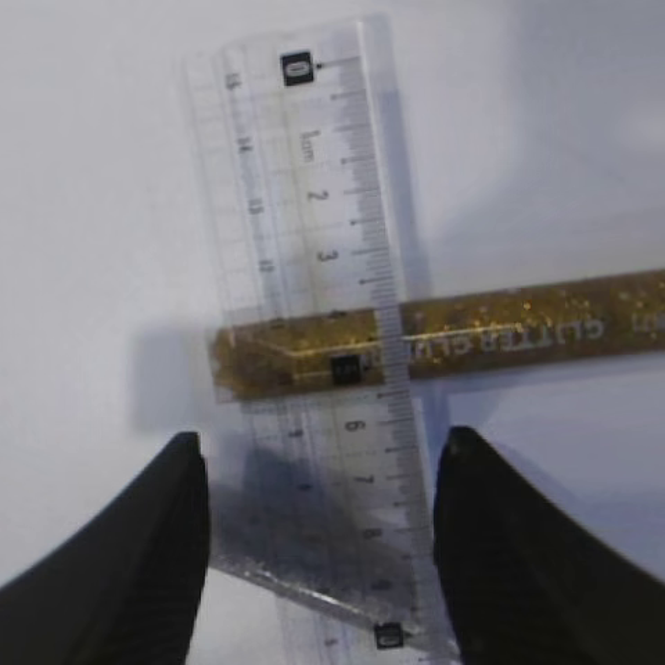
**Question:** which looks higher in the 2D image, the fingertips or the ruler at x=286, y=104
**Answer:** The ruler at x=286, y=104.

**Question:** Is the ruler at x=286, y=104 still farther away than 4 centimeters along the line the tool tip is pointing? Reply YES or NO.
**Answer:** NO.

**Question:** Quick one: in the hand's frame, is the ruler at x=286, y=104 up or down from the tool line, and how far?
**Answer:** 5.7 centimeters up.

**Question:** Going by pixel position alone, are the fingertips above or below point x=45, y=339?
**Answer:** Below.

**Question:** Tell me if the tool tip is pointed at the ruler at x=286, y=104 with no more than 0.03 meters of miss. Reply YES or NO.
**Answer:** NO.

